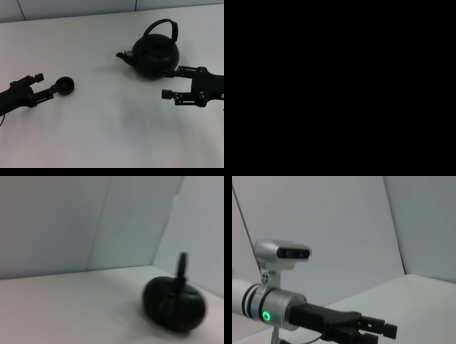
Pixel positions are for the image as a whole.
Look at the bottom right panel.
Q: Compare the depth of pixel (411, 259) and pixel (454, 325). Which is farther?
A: Pixel (411, 259)
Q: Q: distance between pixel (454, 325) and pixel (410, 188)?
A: 0.40m
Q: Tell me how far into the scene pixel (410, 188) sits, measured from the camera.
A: 0.87m
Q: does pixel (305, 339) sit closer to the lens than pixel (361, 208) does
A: Yes
